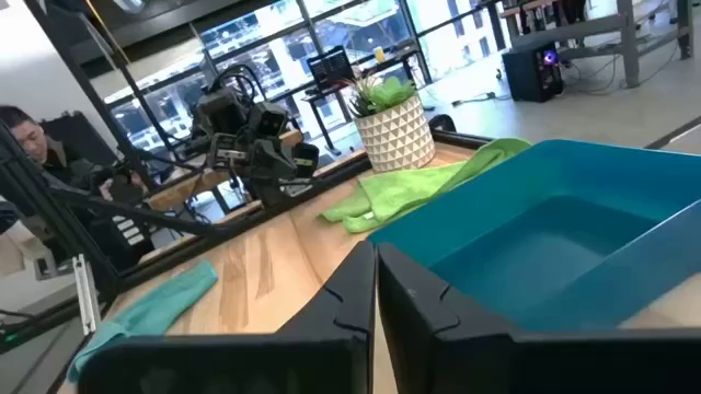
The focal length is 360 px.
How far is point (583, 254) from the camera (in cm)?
32.4
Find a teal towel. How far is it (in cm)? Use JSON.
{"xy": [147, 319], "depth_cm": 53.6}
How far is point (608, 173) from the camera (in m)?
0.36
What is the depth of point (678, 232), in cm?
23.9
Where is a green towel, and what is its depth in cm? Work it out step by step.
Position in the image: (392, 192)
Edges: (330, 221), (510, 138)
Apparent size = sqrt((510 - 330)**2 + (221 - 138)**2) = 198 px
Real size ~ 30.7 cm
Depth = focal length * real size / apparent size = 360 * 30.7 / 198 = 55.8 cm
